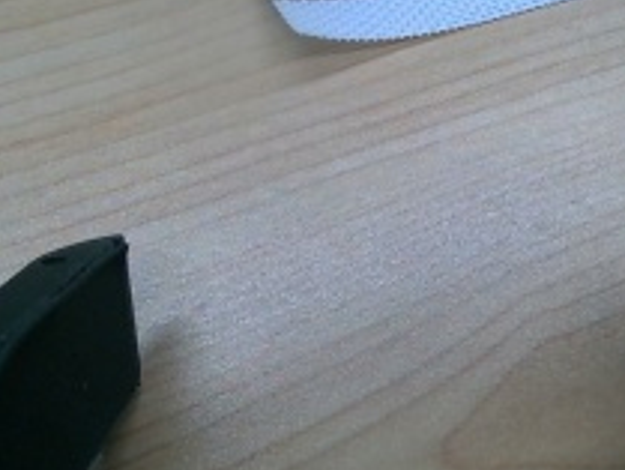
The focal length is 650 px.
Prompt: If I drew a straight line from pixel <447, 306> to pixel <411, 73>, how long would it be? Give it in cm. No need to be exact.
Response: Close to 5 cm.

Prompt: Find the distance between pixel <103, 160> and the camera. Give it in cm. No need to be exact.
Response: About 12 cm from the camera.

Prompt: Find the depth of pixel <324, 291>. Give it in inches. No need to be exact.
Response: Roughly 4 in from the viewpoint.

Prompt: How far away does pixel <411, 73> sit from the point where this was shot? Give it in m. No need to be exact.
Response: The camera is 0.13 m from pixel <411, 73>.

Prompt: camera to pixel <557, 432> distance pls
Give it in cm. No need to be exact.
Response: It's about 10 cm away.

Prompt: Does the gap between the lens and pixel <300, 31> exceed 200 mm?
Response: nope

